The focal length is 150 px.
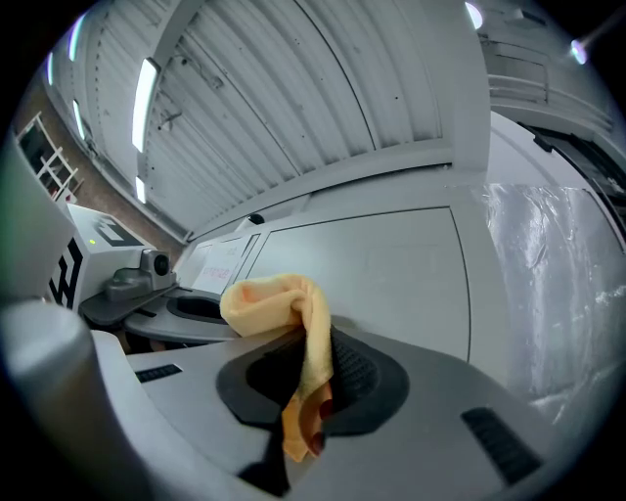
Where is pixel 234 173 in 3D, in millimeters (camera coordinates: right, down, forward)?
(-990, -946, 1552)

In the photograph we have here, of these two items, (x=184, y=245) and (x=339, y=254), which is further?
(x=184, y=245)

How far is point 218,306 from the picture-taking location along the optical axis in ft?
0.361

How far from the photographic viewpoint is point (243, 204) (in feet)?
6.594

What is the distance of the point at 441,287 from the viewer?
8.7cm

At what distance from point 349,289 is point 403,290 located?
4.4cm

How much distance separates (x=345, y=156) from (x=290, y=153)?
1.617ft

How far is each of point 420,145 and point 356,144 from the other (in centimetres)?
46.5

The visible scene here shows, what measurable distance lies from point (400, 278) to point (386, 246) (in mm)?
34

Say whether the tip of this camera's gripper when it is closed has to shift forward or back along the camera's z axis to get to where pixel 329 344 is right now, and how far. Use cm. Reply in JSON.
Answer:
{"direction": "back", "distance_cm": 1.8}

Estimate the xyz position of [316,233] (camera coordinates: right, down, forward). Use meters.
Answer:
(0.001, -0.023, 0.190)

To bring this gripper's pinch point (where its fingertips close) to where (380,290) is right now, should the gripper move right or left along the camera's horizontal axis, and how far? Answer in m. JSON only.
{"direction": "right", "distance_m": 0.059}

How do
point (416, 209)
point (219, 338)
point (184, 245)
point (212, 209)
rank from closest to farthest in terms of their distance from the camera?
point (219, 338) → point (416, 209) → point (212, 209) → point (184, 245)

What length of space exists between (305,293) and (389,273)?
0.229 feet

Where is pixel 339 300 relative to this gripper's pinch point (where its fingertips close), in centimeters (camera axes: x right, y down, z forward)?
(2.8, -1.0, 1.7)

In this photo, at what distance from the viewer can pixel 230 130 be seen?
1063 millimetres

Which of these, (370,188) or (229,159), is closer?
(370,188)

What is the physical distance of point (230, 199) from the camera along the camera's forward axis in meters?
2.012

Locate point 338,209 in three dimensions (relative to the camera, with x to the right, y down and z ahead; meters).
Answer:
(0.031, -0.056, 0.193)

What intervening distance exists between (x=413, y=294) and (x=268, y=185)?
5.977ft

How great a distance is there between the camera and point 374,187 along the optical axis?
926mm

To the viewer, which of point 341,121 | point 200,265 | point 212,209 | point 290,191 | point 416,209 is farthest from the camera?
point 212,209

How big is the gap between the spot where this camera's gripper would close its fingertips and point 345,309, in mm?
33

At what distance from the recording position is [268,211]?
157.3cm

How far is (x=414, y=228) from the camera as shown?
0.124 meters

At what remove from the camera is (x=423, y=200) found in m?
0.134
